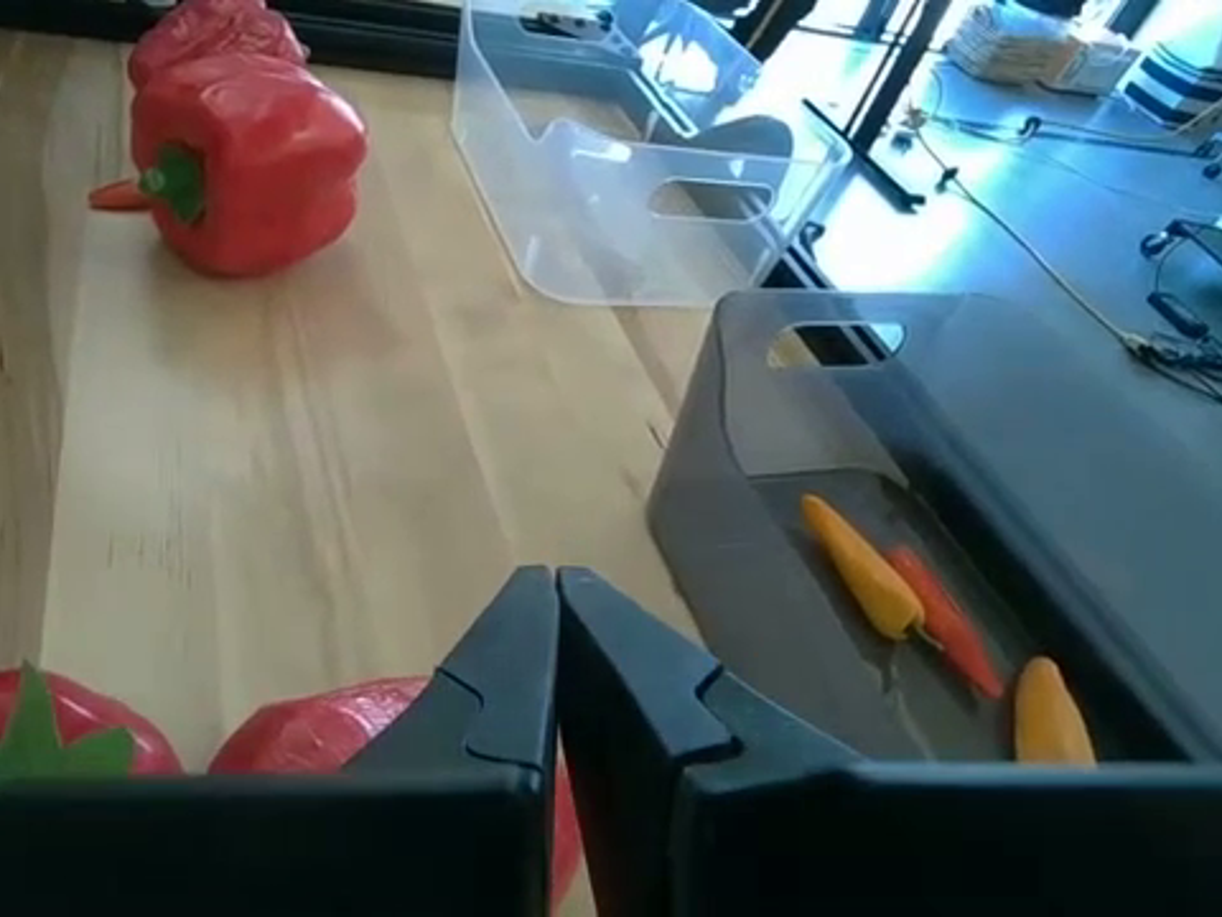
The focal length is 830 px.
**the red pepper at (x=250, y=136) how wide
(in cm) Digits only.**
8.5

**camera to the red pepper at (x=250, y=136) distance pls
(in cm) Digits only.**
29.4

